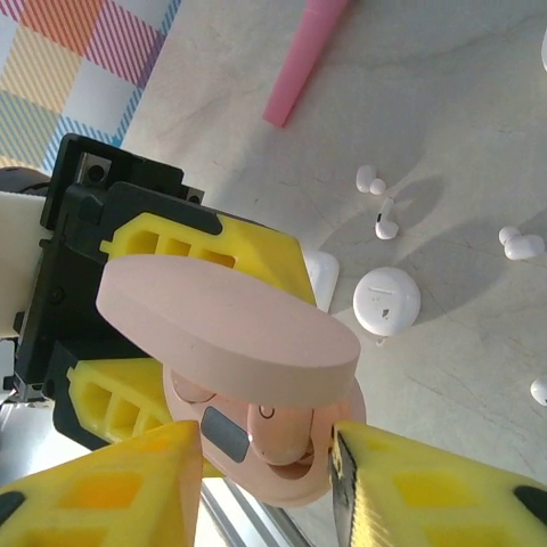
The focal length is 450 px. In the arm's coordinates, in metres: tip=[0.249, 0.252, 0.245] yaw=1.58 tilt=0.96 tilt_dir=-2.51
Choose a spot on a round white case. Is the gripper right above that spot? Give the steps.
Round white case: pixel (389, 299)
Where the gripper would land: (276, 442)
Offset right in the image ≈ -0.066 m, after correcting for the viewing angle (in raw pixels, the point is right of the landing spot)
Offset up in the image ≈ 0.077 m
Image right, in the arm's axes = (cos(yaw), sin(yaw)) = (cos(1.58), sin(1.58)) = (-0.009, 1.000)
Image up, in the arm's axes = (-sin(yaw), cos(yaw)) = (-1.000, -0.009)
Move = offset right · image right + offset up · image up = -0.066 · (-0.009, 1.000) + 0.077 · (-1.000, -0.009) = (-0.076, -0.067) m
New position = tip + move = (0.249, 0.252) + (-0.076, -0.067) = (0.173, 0.185) m
Distance to move = √((-0.076)² + (-0.067)²) = 0.101 m
Lined up (within 0.02 m)? 0.101 ≥ 0.02, so no
